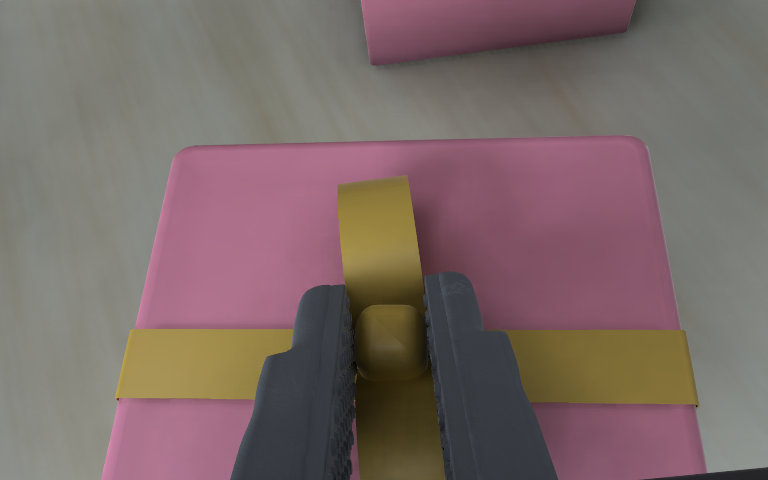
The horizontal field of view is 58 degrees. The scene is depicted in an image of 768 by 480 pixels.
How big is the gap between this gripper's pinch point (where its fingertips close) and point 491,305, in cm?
2.9

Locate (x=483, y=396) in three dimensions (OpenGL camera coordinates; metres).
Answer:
(0.016, -0.025, -0.111)

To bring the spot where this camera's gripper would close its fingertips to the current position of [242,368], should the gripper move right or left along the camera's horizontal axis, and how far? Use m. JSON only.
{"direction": "left", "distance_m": 0.036}

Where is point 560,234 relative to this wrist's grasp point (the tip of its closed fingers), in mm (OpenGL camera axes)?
(46, 19, -20)

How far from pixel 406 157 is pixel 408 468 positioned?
0.093 metres

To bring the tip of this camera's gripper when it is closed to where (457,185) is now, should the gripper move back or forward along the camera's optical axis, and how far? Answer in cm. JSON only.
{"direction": "forward", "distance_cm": 3.0}

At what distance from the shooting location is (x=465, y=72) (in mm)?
344

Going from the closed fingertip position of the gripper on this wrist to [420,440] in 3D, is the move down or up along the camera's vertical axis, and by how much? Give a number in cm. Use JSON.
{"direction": "down", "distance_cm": 2.2}

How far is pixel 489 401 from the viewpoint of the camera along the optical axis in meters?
0.110

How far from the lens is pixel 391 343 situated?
14.8 cm

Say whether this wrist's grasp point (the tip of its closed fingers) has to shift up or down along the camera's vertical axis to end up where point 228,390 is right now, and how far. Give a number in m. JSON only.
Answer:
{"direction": "down", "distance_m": 0.019}

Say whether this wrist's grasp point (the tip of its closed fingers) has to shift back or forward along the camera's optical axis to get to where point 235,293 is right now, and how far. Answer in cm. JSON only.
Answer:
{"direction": "forward", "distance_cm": 2.0}

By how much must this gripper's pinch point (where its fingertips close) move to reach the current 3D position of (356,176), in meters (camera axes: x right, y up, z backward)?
(-0.009, 0.036, -0.035)

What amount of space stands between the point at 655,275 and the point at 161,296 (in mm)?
129

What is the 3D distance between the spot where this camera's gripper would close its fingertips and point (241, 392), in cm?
4.1

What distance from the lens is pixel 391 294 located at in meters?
0.160

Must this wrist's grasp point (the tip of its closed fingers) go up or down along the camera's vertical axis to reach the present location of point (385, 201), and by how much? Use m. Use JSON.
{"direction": "up", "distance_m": 0.027}

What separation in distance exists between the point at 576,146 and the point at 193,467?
13.2cm

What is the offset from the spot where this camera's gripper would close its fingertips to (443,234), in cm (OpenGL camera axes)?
(1.5, 1.9, -2.3)

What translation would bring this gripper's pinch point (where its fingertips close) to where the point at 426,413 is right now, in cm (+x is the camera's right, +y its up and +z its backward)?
(0.8, -1.8, 2.0)
